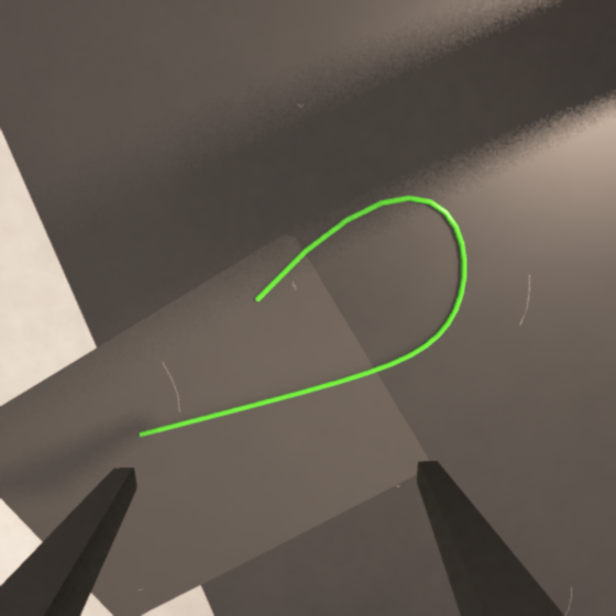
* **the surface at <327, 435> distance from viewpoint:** 35.5 cm
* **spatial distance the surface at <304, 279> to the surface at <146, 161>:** 13.0 cm
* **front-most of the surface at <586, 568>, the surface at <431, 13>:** the surface at <431, 13>
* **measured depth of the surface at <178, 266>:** 31.5 cm
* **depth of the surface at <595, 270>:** 32.4 cm
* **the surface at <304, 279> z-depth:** 32.0 cm
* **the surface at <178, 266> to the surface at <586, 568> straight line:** 43.4 cm
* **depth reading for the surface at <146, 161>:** 29.5 cm
